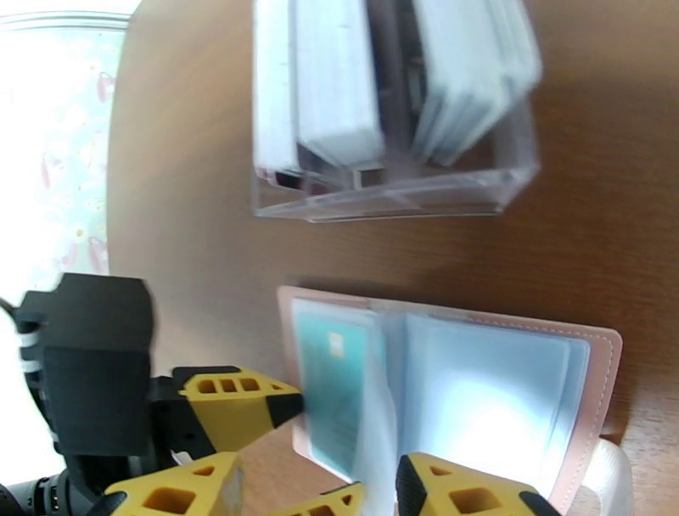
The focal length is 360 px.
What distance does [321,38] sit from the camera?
0.072 metres

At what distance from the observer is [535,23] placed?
0.085 meters

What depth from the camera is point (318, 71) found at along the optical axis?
74 millimetres

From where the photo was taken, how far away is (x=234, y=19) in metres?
0.201

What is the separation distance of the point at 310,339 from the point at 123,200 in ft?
1.216

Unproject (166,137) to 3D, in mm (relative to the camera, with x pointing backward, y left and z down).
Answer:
(-287, 157, -135)

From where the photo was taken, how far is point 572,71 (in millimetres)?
82

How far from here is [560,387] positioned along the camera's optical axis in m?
0.103

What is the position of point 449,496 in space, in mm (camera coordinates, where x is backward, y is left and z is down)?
(-66, -26, 48)

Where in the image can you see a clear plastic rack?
(441, 191)

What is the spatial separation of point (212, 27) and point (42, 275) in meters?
0.506

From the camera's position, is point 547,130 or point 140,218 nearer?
point 547,130

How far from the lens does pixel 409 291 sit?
144 millimetres

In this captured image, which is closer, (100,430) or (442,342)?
(100,430)

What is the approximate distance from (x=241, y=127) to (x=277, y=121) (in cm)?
12.5

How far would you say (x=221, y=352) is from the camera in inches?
10.16

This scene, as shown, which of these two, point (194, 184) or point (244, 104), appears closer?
point (244, 104)

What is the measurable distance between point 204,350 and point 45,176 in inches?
18.81
